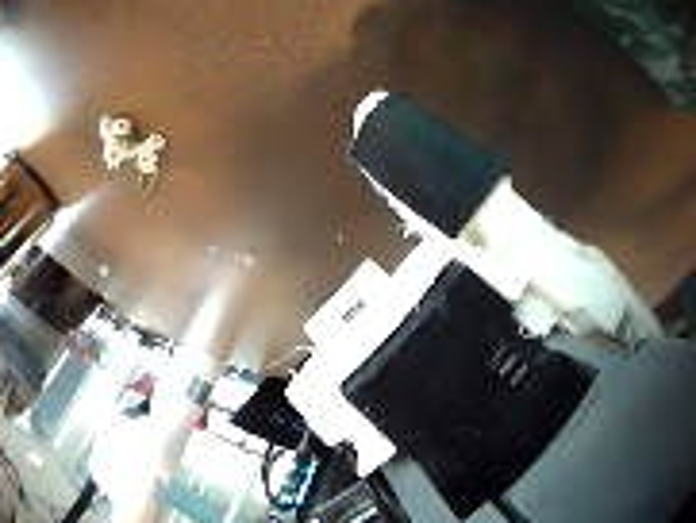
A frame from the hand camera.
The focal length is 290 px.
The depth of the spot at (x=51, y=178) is 0.159 m.
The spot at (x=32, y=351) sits 0.699 m from the camera.
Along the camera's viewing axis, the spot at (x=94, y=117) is 0.099 m out.
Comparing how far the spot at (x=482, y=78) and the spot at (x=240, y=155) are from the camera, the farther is the spot at (x=240, y=155).
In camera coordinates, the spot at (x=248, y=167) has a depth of 0.114 m.
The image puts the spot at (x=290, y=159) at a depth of 0.107 m.
